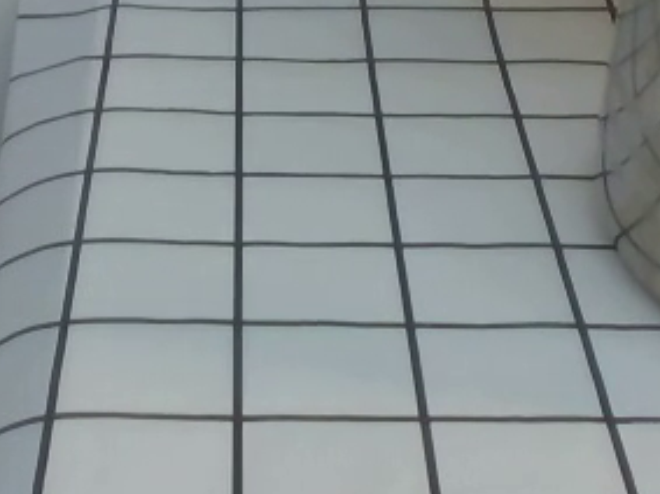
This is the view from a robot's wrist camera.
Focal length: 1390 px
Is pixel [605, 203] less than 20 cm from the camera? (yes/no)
no
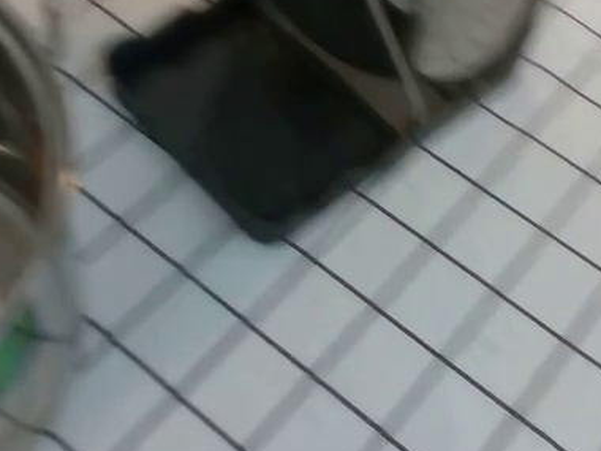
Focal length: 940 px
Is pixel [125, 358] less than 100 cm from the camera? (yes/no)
yes
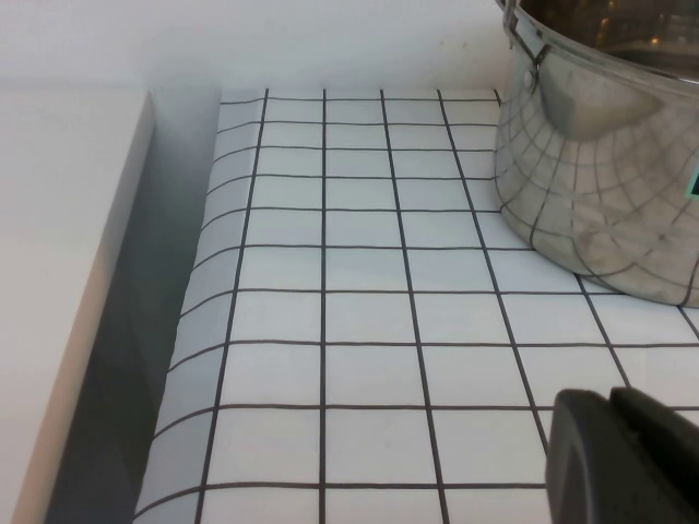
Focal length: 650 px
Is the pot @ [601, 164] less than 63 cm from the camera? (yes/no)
yes
